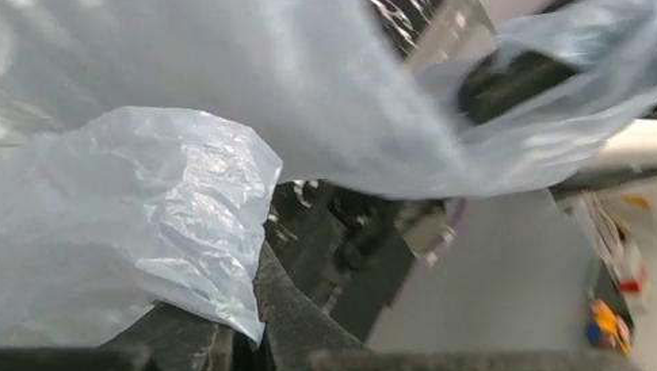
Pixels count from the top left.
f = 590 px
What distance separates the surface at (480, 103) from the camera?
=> Approx. 0.185 m
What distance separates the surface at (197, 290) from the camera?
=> Approx. 0.088 m
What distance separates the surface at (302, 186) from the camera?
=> Approx. 0.485 m
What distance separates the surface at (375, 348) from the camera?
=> Approx. 0.520 m
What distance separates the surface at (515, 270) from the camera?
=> Approx. 0.721 m
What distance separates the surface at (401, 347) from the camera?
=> Approx. 0.545 m
